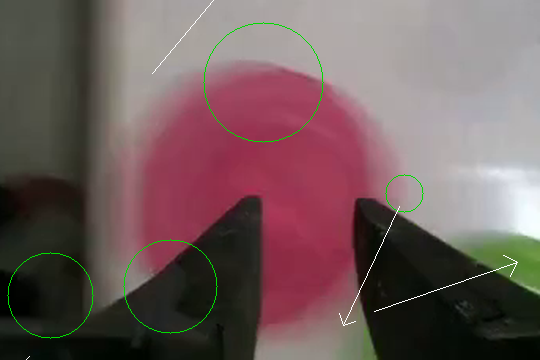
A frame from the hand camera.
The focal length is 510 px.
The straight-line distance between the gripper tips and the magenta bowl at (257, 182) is 6.3 inches.
